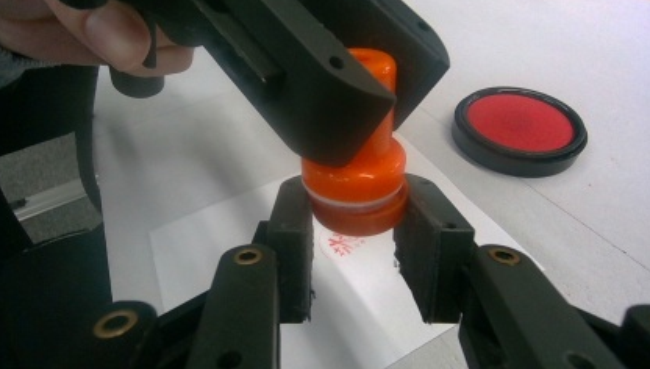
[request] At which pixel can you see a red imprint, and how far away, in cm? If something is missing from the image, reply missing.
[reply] (342, 244), 15.7 cm
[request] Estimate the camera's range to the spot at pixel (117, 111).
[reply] The depth of the spot at pixel (117, 111) is 24.2 cm.
